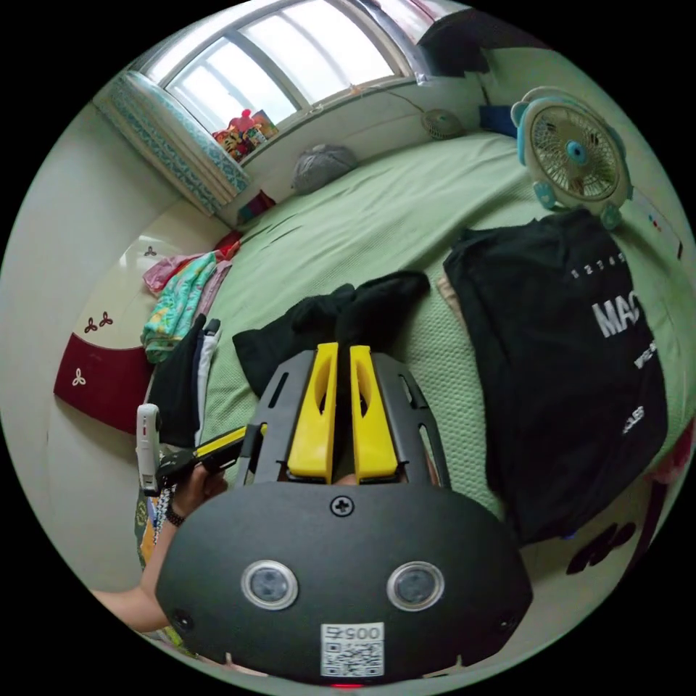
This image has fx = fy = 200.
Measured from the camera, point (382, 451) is 2.5 in away.
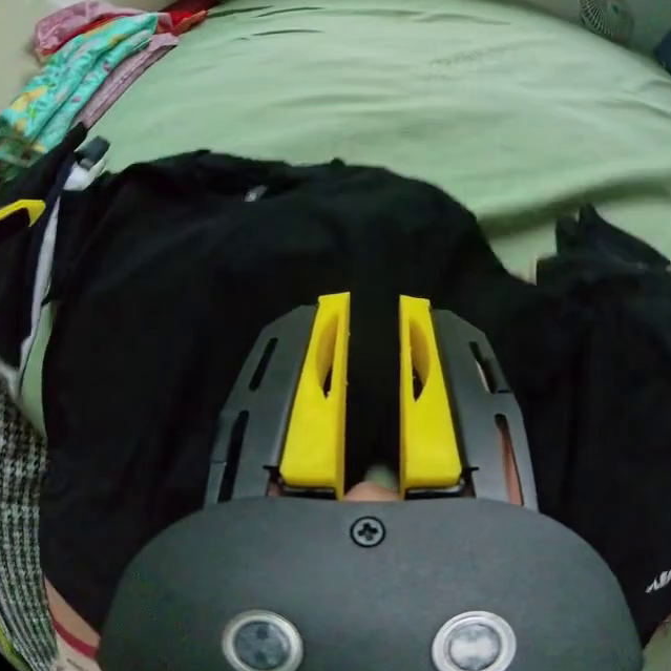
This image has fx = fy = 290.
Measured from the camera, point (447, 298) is 7.9 in away.
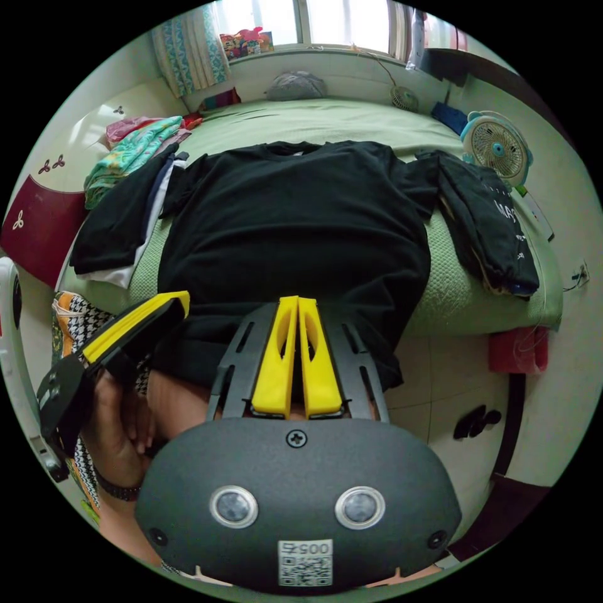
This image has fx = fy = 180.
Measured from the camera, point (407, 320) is 8.4 in away.
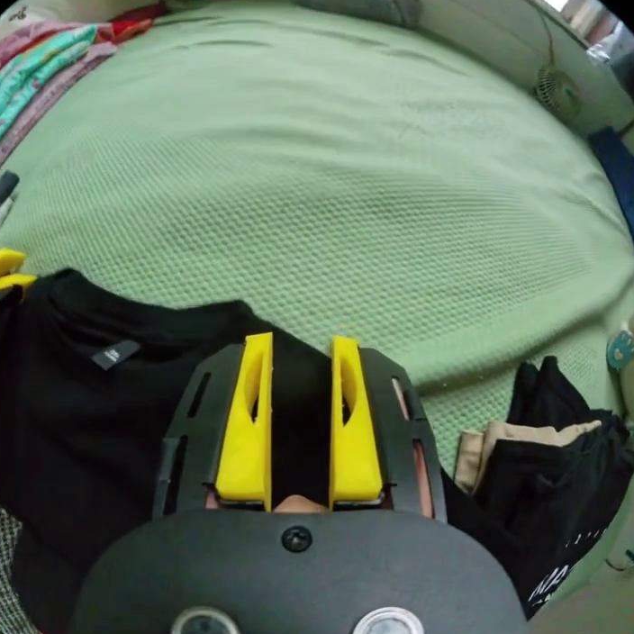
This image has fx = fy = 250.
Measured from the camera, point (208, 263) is 7.0 in away.
